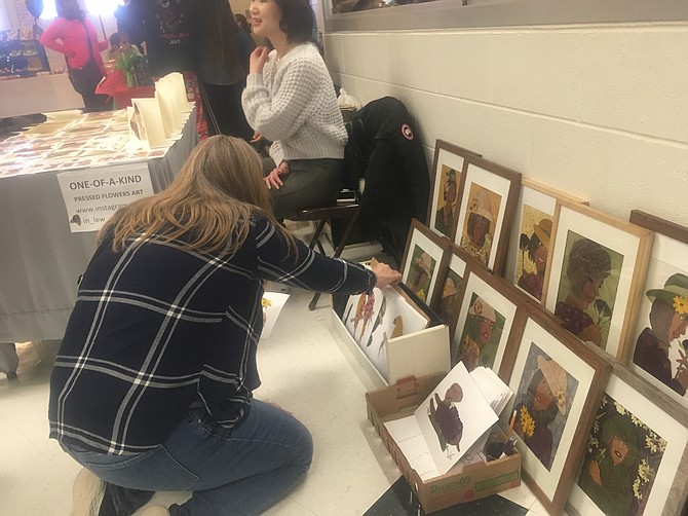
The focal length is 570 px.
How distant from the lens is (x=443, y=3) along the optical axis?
194cm

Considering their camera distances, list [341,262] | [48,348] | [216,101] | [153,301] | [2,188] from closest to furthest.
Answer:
1. [153,301]
2. [341,262]
3. [2,188]
4. [48,348]
5. [216,101]

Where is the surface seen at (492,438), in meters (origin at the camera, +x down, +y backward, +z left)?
(0.49, -1.54, -0.40)

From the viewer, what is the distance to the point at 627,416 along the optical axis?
1.23m

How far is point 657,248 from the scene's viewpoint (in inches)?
48.1

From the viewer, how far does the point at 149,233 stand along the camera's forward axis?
4.20 feet

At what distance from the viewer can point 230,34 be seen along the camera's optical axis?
3.50m

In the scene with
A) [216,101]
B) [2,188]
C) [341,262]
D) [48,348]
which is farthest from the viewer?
[216,101]

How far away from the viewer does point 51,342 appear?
2422mm

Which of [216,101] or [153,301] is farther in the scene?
[216,101]

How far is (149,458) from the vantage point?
1313 millimetres

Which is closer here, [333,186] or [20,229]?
[20,229]

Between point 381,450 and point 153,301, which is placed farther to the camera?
point 381,450

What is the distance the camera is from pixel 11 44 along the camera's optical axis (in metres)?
3.63

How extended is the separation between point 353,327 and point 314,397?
0.33m

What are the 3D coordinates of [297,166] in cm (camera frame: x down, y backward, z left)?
(-40, -251, 21)

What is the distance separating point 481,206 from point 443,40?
60 centimetres

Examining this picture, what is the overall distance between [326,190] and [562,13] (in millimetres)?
1326

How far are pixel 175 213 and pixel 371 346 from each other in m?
0.92

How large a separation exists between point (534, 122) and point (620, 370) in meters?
0.69

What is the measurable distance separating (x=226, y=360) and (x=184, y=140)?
1.38 metres

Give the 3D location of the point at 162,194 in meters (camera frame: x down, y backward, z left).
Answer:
(-0.16, -1.41, 0.45)

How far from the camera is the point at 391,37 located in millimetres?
2430
